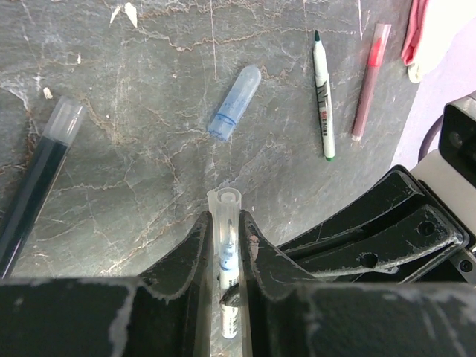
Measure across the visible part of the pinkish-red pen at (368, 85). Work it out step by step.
True size: about 11.8 cm
Opposite edges: (355, 140), (384, 24)
Size in the image = sqrt((384 - 355)^2 + (140 - 24)^2) = 120 px
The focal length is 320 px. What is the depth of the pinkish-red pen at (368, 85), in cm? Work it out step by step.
Distance = focal length * true size / size in the image = 320 * 11.8 / 120 = 31.5 cm
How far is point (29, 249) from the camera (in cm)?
11.9
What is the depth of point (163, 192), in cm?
16.2
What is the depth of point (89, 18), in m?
0.107
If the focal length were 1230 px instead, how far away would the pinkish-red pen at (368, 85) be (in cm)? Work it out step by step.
Distance = focal length * true size / size in the image = 1230 * 11.8 / 120 = 121.0 cm
